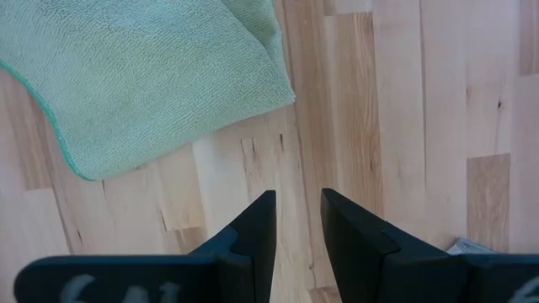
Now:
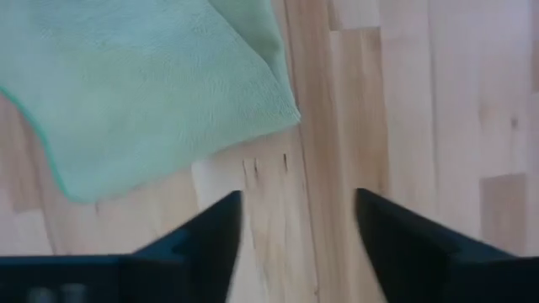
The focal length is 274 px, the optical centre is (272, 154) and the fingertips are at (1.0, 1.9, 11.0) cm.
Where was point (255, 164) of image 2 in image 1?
[253, 143]
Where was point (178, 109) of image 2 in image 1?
[179, 91]
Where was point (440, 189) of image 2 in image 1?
[429, 168]
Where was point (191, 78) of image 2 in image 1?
[191, 60]
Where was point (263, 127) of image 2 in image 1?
[259, 107]
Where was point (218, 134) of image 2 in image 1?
[217, 114]
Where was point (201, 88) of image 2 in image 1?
[201, 70]
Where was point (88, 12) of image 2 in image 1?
out of view
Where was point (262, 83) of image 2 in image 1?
[259, 66]
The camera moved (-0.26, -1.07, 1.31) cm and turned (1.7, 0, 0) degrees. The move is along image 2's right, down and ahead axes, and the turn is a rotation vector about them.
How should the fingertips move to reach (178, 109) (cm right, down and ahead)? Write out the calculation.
Same point in image 1: (179, 91)
Lens distortion: small
Corrected for the turn = (179, 91) rotated by (-1.7, 0, 0) degrees = (180, 100)
Disparity in y = 100 - 109 = -9 px, too small to triangulate
Depth: about 21.4 cm
Right of the camera = (x - centre x) * depth / focal length = (178 - 272) * 21.4 / 274 = -7.3 cm
Down from the camera = (y - centre y) * depth / focal length = (109 - 154) * 21.4 / 274 = -3.5 cm
Offset = (right, down, depth) - fingertips = (-7.3, -3.5, 21.4) - (1.0, 1.9, 11.0) = (-8.3, -5.4, 10.4) cm
Would the fingertips close on that exact spot? no
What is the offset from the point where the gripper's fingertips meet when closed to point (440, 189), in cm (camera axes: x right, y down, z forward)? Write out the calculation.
Same point in image 1: (429, 168)
Lens distortion: small
Corrected for the turn = (429, 168) rotated by (-1.7, 0, 0) degrees = (429, 176)
Disparity in y = 176 - 189 = -13 px
Pixels from centre = 176 - 154 = 22 px
Depth = (focal length * move down - pixels from centre * move ahead) / disparity = (274 * (-1.07) - 22 * 1.31) / (-13) = (-293.18 - 28.82) / (-13) = -322 / (-13) = 24.8 cm
Right of the camera: about 15.5 cm
Down from the camera: about 3.3 cm
Offset = (right, down, depth) - fingertips = (15.5, 3.3, 24.8) - (1.0, 1.9, 11.0) = (14.5, 1.4, 13.8) cm
Would the fingertips close on that exact spot? no
